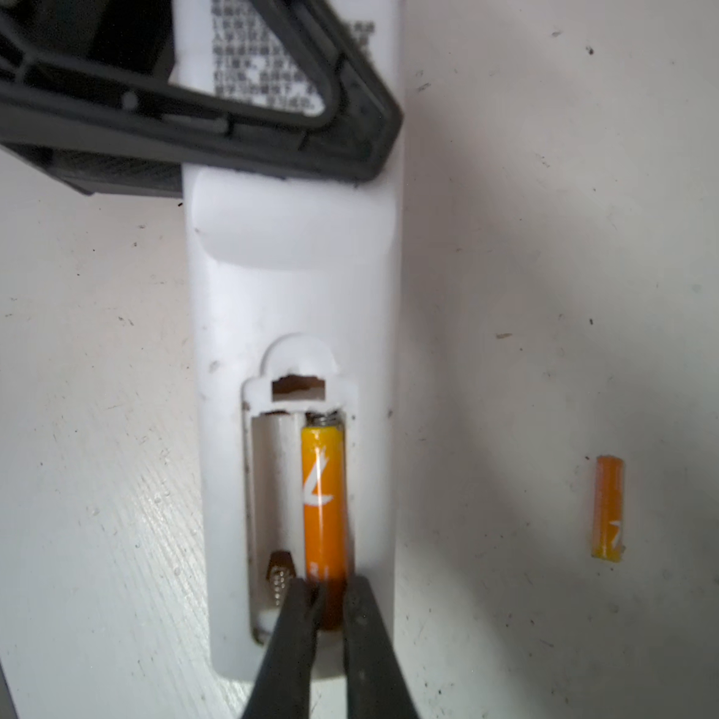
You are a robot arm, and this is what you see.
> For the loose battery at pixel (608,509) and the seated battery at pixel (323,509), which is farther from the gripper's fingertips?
loose battery
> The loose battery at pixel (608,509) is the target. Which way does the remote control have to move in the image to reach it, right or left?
right
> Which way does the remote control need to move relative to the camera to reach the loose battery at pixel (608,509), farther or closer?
farther
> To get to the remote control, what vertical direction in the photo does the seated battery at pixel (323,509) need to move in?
up
